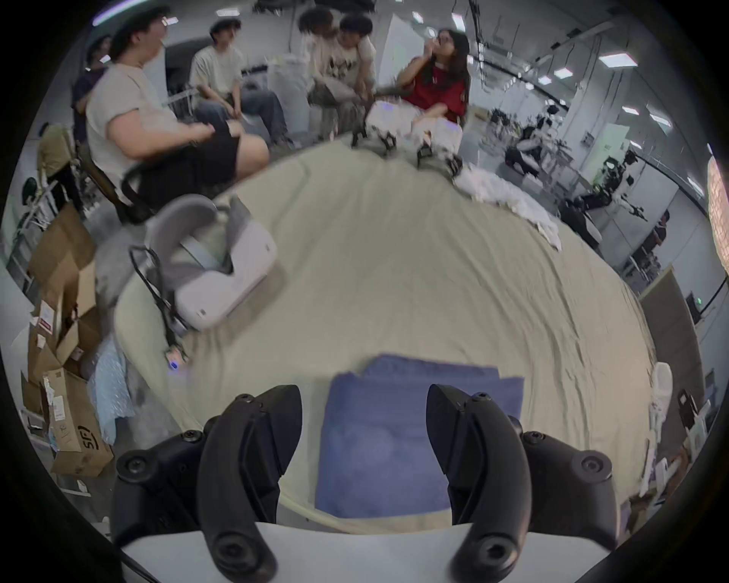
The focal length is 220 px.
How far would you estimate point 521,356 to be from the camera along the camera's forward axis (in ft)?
1.044

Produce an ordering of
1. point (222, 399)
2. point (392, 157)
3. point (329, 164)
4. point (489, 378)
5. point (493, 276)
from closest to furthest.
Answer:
point (222, 399) → point (489, 378) → point (493, 276) → point (329, 164) → point (392, 157)

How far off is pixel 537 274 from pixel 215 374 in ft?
2.366

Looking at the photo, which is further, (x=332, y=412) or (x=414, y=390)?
(x=414, y=390)

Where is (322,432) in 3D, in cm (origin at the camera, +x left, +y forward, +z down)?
(5.0, 21.7, 16.6)

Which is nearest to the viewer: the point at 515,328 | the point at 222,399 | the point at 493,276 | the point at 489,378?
the point at 222,399

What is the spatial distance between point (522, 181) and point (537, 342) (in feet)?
11.464

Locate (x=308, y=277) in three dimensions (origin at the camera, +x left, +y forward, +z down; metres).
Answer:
(0.093, 0.347, -0.024)

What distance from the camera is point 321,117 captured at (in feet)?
3.871

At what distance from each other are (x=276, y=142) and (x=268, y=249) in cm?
201.2

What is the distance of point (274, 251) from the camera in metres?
0.280

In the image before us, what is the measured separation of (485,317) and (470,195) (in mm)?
483

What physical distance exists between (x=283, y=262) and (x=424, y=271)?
10.11 inches

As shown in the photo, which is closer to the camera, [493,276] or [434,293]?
[434,293]

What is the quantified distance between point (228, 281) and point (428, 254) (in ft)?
1.176

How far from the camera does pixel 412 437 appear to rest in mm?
226

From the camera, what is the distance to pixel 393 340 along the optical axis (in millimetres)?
309

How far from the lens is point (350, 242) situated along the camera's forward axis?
407 mm

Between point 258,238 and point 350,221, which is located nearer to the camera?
point 258,238

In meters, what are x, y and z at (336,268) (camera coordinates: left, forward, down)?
(0.048, 0.367, -0.040)

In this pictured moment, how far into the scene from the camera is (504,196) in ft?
2.174

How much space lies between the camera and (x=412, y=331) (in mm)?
321

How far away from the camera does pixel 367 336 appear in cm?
30.6
